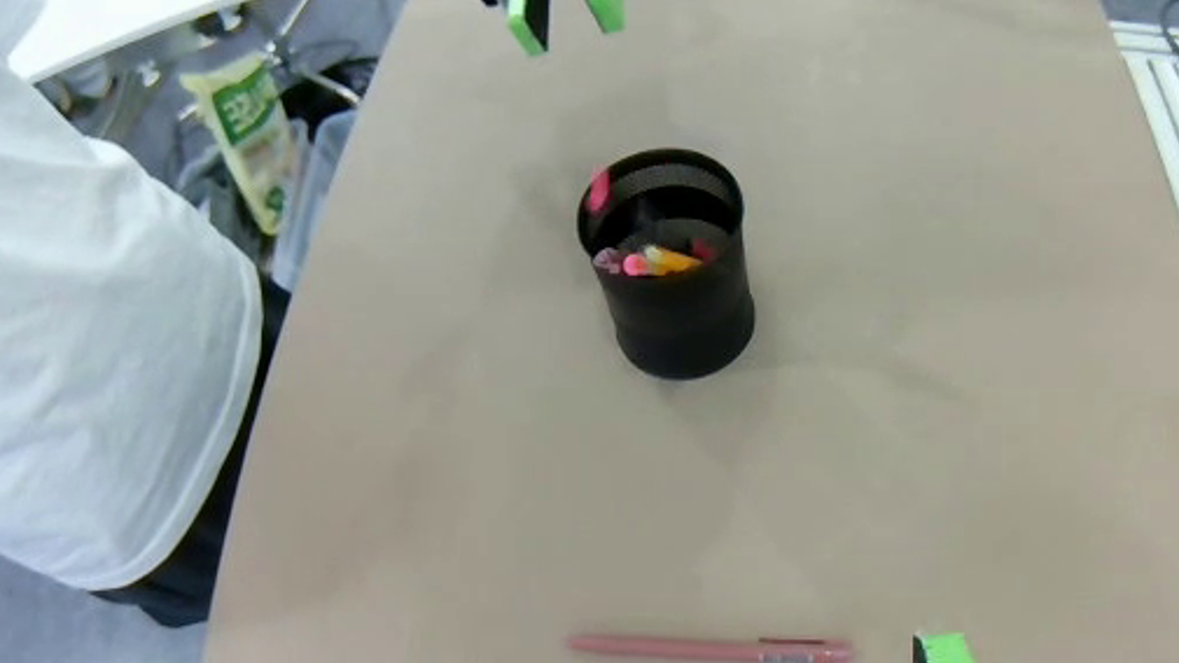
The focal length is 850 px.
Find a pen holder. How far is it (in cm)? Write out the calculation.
Position in the image: (682, 325)
Opposite edges: (654, 150), (676, 378)
Size in pixels = sqrt((676 - 654)**2 + (378 - 150)**2) = 229 px
Physical size ~ 12.5 cm
Distance from the camera = focal length * physical size / size in pixels = 850 * 12.5 / 229 = 46.4 cm
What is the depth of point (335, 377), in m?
0.52
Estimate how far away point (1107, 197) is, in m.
0.49
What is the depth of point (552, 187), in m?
0.55
